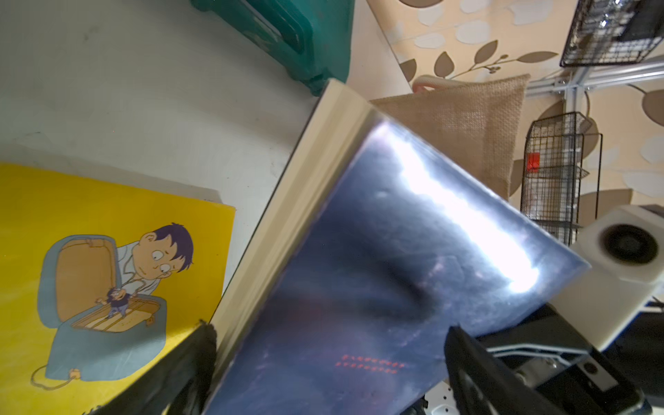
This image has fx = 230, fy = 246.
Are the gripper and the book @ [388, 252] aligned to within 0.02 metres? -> no
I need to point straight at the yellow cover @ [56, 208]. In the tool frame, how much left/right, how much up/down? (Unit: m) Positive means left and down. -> [+0.167, -0.024]
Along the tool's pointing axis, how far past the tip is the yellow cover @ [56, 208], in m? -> 0.063
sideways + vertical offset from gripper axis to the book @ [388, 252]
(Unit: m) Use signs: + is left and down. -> [-0.021, -0.036]
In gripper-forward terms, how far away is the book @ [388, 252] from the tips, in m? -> 0.006
